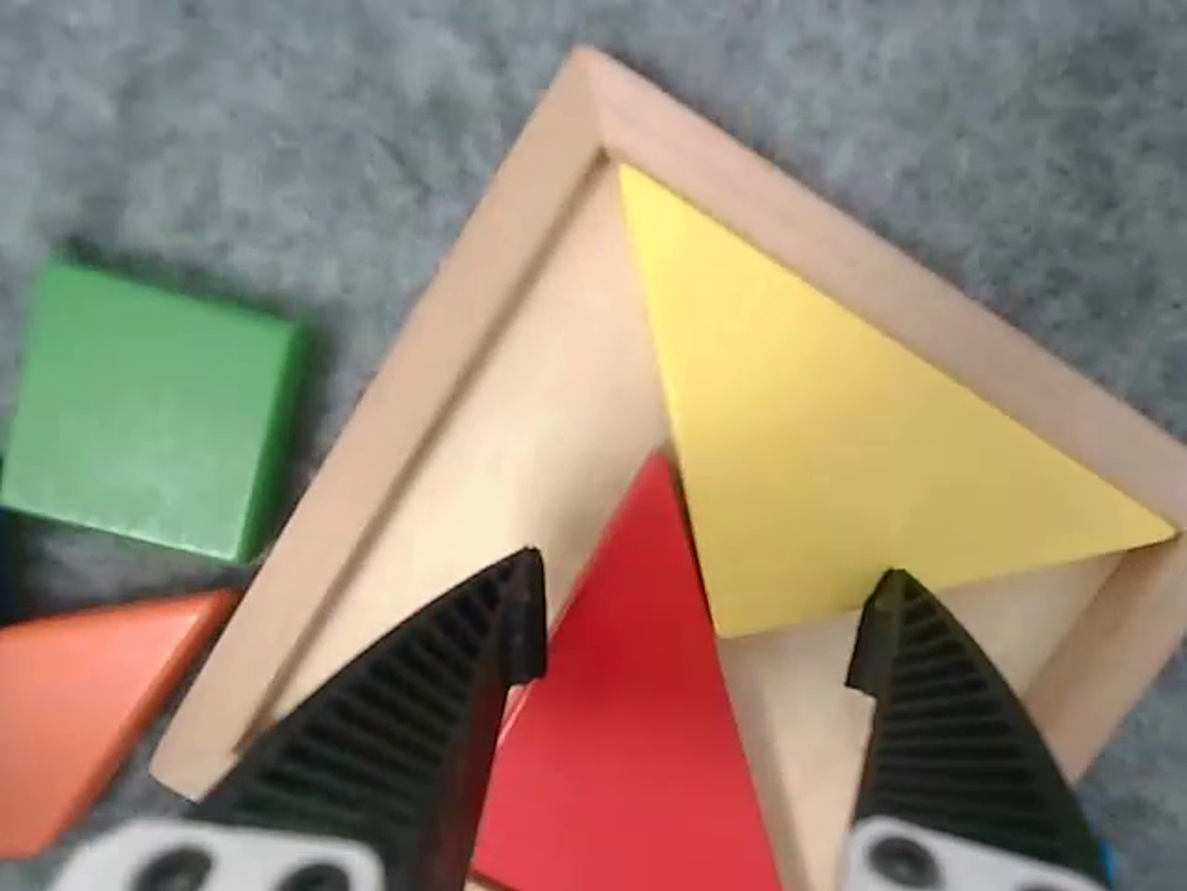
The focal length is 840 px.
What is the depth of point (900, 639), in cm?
10.2
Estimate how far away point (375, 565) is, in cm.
13.1
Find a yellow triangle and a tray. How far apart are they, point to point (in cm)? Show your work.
Yellow triangle: at (816, 437), depth ≈ 12.1 cm
Tray: at (418, 437), depth ≈ 12.3 cm
Offset in the image plane ≈ 5.8 cm
Depth offset = 12.3 − 12.1 = 0.2 cm
Distance = √(offset in the image plane² + depth offset²) = √(5.8² + 0.2²) = 5.8 cm
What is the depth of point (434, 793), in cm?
8.2
